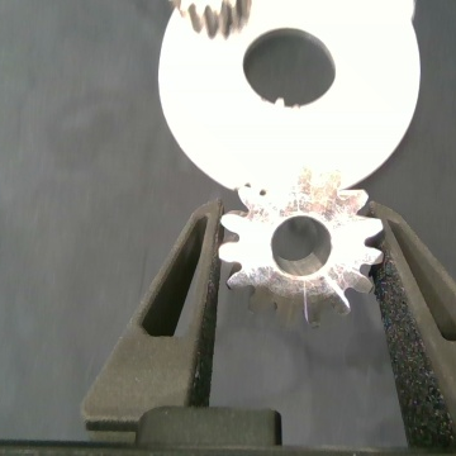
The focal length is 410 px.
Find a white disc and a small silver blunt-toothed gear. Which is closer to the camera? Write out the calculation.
White disc: pixel (250, 139), depth: about 21.6 cm
Small silver blunt-toothed gear: pixel (319, 252), depth: about 10.9 cm
Depths: 10.9 < 21.6
Closer: small silver blunt-toothed gear
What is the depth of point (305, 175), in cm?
10.2
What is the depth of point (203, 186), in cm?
22.0
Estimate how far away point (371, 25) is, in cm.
22.1
